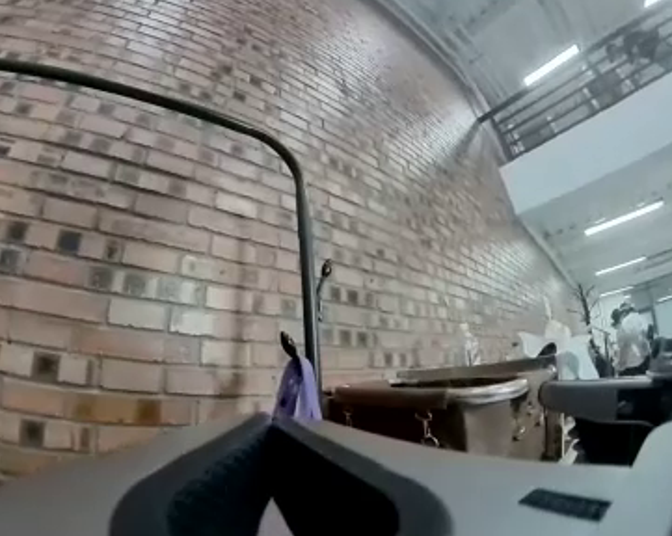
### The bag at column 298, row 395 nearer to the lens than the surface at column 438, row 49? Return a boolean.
True

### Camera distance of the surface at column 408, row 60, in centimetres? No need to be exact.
247 centimetres from the camera.

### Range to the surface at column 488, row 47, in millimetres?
I'd estimate 4245 millimetres.

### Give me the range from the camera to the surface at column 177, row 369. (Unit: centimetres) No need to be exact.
It's roughly 47 centimetres from the lens.

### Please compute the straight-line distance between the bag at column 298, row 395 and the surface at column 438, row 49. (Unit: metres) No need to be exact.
It comes to 5.82 metres.

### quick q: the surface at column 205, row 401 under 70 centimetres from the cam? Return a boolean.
True

